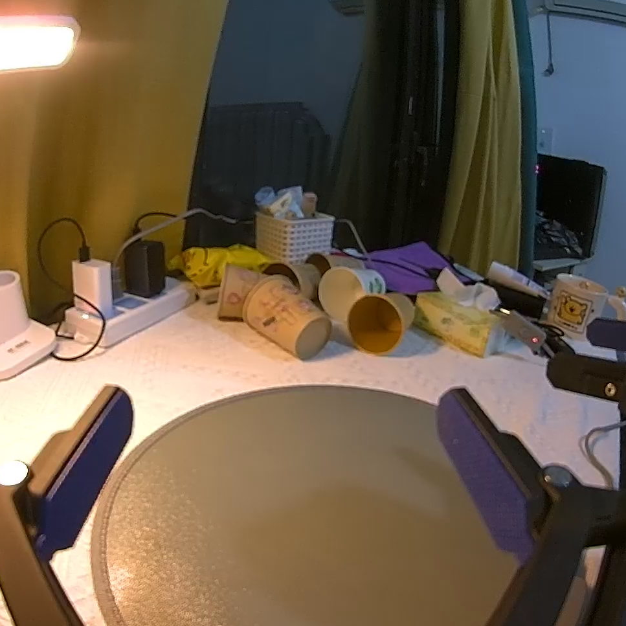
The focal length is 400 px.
Query: Would the power strip mostly fit inside a crop of the image's right half?
Result: no
Query: Suppose the brown paper cup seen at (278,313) and the power strip swapped spots. In the image, which side of the power strip would the brown paper cup then be on: right or left?
Result: left
